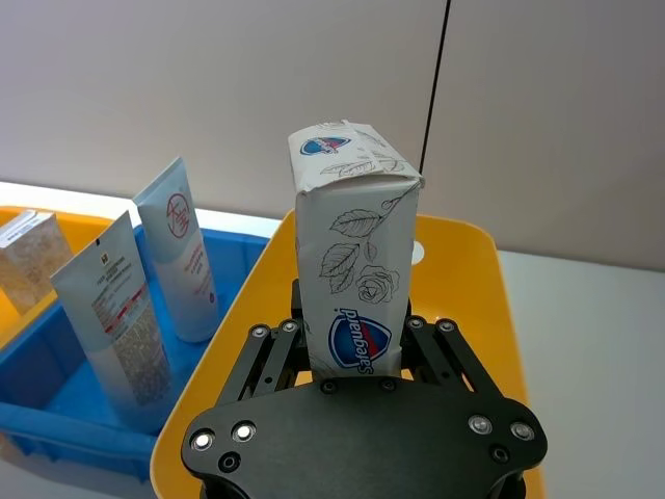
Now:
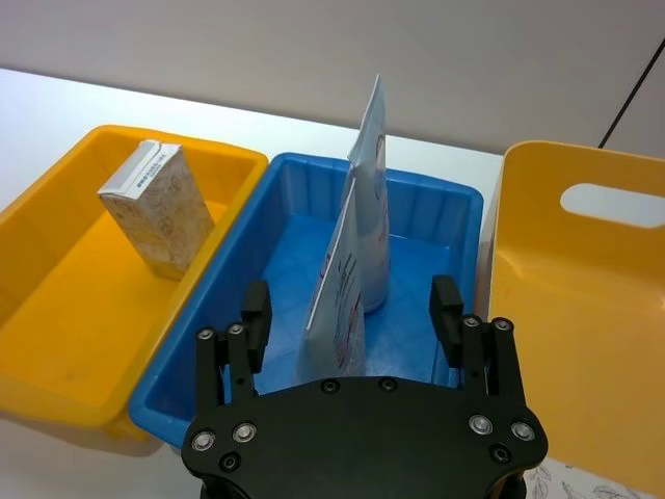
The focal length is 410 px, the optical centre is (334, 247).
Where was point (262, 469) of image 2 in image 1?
on the gripper
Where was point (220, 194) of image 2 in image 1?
hidden
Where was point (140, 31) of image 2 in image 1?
[52, 140]
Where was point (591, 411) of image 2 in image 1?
hidden
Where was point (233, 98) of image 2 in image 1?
[129, 190]
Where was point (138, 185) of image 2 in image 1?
[8, 239]
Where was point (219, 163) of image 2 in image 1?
[95, 232]
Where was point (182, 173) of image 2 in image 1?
[53, 234]
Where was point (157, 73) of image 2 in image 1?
[66, 172]
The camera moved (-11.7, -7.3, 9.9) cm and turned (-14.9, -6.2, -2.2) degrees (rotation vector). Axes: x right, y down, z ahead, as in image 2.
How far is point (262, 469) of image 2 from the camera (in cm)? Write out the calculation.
Same point in image 1: it moves with the camera, so can't triangulate
Estimated depth ≈ 10.0 cm
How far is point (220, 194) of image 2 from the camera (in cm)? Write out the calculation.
Same point in image 1: hidden, so can't triangulate
Estimated depth ≈ 40.7 cm
